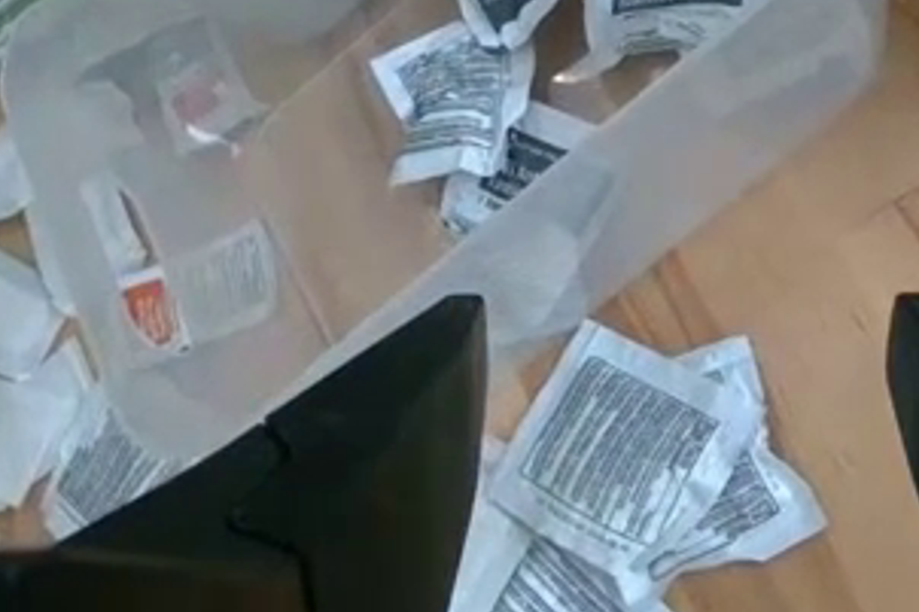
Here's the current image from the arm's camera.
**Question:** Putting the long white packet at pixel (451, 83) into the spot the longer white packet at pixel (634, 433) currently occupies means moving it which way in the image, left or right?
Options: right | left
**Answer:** right

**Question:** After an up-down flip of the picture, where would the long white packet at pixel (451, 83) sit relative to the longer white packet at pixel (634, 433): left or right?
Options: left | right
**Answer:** left

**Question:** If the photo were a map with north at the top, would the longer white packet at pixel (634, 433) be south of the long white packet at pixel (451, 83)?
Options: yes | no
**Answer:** yes

